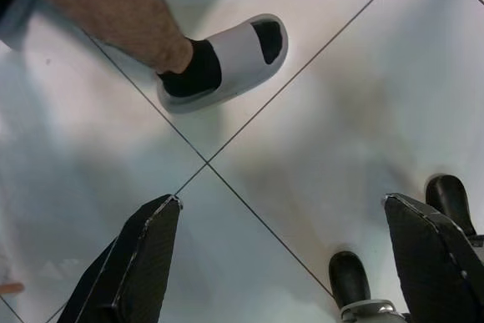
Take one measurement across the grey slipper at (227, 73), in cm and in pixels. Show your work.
Physical size ~ 10.8 cm
Opposite edges: (209, 38), (238, 94)
Apparent size = sqrt((238 - 209)**2 + (94 - 38)**2) = 63 px
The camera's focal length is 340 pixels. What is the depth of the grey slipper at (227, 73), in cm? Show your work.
Depth = focal length * physical size / apparent size = 340 * 10.8 / 63 = 58.3 cm
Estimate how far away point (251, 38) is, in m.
0.565
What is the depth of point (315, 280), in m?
0.644
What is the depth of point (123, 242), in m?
0.081
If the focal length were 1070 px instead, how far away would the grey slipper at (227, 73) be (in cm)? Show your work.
Depth = focal length * physical size / apparent size = 1070 * 10.8 / 63 = 183.4 cm
